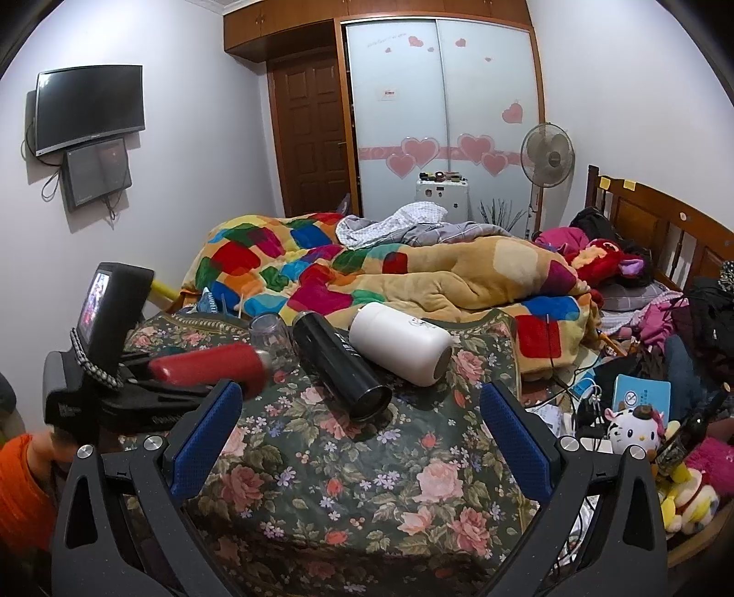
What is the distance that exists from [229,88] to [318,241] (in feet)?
6.652

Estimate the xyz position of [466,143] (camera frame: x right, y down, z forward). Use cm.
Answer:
(82.7, -120.9, 179.0)

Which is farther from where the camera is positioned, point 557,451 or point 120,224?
point 120,224

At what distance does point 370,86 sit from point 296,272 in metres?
1.736

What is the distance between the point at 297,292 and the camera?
2.482ft

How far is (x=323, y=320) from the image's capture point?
0.445 meters

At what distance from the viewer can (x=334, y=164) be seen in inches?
102.92

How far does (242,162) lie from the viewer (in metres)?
2.225

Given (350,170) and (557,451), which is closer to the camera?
(557,451)

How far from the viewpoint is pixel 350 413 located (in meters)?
0.322

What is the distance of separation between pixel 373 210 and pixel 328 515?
2215 mm

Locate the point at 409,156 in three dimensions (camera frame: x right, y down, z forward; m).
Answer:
(0.401, -1.125, 1.946)

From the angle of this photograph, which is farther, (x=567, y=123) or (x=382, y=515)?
(x=567, y=123)

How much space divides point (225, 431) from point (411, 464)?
0.263 meters

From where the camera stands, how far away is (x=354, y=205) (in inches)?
86.90

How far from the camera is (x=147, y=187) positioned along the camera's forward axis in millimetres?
1231

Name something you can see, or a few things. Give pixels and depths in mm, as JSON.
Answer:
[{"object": "black flask", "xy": [339, 368], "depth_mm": 357}, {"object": "patchwork quilt", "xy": [321, 276], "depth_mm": 838}, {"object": "red cup", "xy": [206, 368], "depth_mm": 214}, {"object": "white flask", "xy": [399, 342], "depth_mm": 363}, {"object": "floral tablecloth", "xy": [344, 459], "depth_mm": 304}]

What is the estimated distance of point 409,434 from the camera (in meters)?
0.324
